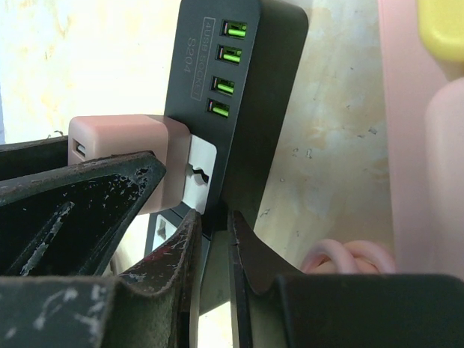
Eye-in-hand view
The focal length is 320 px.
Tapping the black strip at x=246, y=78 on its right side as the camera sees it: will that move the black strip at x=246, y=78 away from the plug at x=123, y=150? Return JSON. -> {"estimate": "no"}
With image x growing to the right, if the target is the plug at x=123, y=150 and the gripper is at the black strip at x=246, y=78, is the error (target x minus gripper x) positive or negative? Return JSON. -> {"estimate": "negative"}
